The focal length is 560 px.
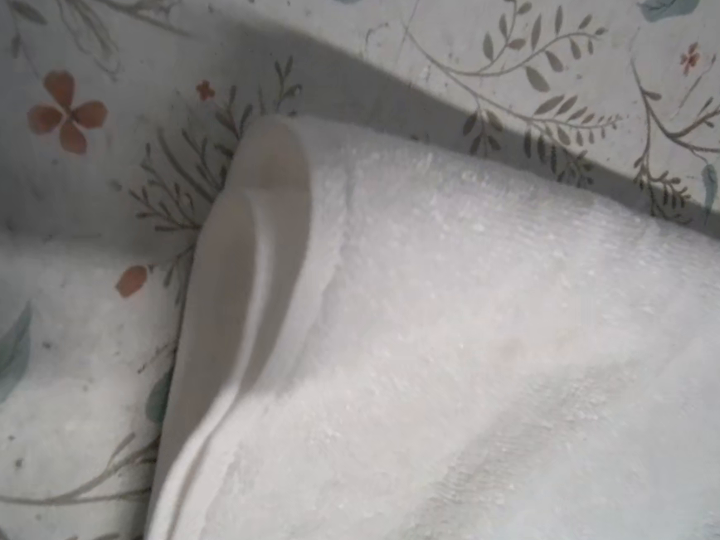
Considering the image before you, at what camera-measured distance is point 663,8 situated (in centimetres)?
21.8

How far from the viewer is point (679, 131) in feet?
0.81

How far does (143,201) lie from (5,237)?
0.03m

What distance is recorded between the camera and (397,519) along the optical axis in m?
0.18

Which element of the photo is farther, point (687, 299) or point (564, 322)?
point (687, 299)

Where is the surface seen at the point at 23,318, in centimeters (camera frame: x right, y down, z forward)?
(-7.4, 1.0, 11.3)

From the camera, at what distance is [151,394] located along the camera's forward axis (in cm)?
13.5

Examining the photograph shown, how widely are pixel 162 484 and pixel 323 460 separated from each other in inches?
1.83

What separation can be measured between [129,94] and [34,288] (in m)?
0.04

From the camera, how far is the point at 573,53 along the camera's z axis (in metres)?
0.20

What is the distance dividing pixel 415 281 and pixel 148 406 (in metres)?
0.07

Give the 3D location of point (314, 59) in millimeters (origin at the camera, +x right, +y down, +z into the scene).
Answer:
(-12, -47, 143)

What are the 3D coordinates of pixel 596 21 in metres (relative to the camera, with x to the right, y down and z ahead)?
(0.072, -0.071, 0.200)

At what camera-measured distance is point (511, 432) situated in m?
0.20

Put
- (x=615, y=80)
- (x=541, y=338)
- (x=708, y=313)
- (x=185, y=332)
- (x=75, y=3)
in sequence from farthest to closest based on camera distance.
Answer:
(x=708, y=313), (x=615, y=80), (x=541, y=338), (x=185, y=332), (x=75, y=3)

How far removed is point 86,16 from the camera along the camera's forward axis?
0.11m

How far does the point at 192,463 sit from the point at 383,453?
0.06 m

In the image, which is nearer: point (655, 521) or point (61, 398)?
point (61, 398)

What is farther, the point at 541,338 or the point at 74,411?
the point at 541,338

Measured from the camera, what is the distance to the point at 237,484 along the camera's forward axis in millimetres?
136

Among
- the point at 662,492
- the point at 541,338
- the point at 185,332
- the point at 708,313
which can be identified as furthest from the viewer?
the point at 662,492

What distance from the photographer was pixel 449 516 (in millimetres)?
189

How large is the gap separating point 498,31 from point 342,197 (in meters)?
0.09
